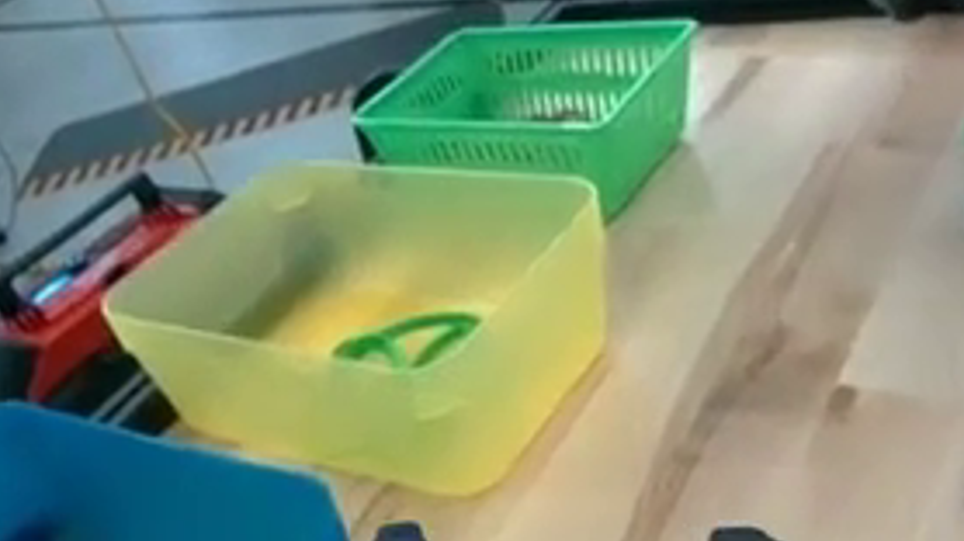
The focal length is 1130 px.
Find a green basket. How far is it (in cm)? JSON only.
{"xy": [525, 95], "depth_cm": 63.7}
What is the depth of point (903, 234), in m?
0.467
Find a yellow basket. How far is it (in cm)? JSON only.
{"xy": [348, 247], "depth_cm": 54.1}
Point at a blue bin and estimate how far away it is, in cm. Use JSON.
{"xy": [64, 528], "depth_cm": 44.8}
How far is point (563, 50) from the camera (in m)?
0.611
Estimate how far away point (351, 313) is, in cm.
53.4
